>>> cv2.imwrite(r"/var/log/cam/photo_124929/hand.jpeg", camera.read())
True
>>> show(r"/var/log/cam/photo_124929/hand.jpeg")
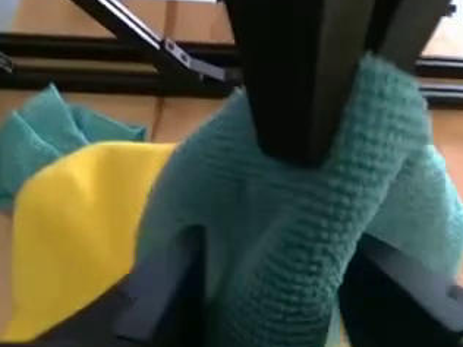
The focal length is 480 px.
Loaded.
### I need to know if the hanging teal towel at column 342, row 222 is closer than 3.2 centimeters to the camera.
no

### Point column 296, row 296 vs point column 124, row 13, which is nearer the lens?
point column 296, row 296

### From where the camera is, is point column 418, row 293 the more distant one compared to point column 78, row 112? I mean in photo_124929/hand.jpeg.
no

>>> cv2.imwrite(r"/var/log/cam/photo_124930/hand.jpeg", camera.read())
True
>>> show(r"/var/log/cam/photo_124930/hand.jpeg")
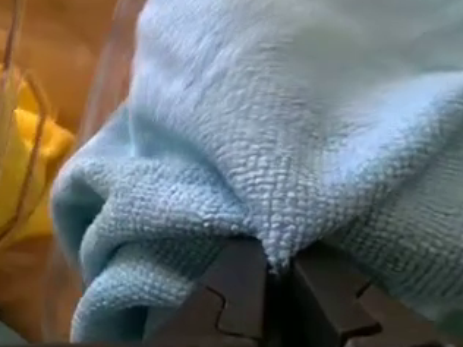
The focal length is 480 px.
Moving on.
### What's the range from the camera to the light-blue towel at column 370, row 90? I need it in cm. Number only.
11.3

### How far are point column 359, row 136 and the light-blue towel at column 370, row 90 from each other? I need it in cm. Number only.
1.9

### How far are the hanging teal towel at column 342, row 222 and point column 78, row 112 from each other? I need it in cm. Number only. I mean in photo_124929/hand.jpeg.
39.7

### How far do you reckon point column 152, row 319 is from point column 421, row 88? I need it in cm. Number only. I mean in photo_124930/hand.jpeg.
7.8

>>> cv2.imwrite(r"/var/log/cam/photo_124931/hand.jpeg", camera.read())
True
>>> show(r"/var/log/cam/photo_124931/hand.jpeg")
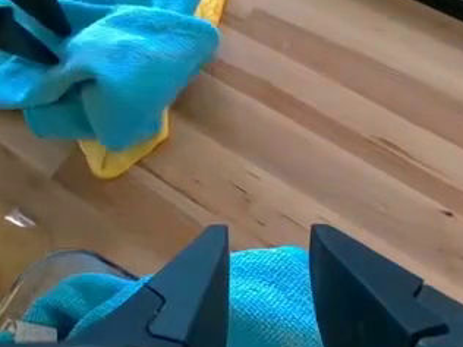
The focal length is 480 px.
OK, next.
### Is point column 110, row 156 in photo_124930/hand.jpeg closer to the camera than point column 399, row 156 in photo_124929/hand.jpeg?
no

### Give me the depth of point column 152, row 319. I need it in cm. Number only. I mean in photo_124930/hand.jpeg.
9.5

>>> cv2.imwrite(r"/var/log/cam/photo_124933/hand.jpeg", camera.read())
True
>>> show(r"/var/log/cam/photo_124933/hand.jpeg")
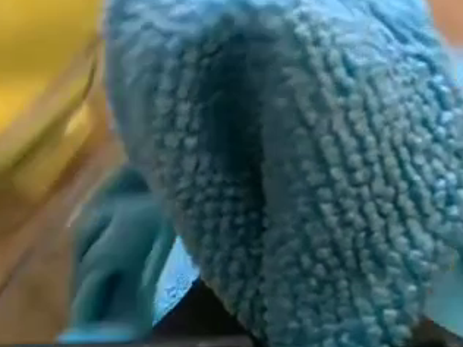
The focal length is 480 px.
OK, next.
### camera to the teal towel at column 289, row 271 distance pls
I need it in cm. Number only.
6.4

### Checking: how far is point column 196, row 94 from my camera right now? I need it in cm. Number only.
6.6

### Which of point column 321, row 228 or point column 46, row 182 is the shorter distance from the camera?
point column 321, row 228

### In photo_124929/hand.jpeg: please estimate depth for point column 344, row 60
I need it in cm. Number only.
6.4

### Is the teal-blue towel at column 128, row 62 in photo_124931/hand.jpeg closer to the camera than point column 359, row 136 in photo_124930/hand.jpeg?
no

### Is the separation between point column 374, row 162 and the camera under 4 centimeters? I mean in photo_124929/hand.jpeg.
no

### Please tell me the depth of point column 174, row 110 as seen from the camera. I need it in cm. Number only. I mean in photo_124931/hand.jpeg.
36.6

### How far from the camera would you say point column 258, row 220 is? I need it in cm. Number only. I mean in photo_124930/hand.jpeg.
8.9

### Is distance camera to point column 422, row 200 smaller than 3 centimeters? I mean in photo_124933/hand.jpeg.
no

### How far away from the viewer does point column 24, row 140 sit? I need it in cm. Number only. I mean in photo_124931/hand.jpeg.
37.0

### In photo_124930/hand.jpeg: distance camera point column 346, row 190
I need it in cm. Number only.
9.0

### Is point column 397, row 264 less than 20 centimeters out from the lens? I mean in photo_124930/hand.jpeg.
yes

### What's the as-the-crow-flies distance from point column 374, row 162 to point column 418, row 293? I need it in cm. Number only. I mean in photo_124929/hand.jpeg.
2.0

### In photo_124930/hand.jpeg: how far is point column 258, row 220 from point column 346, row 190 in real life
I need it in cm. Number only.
1.8

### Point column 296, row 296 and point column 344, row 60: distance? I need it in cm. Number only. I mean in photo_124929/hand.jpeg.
4.0

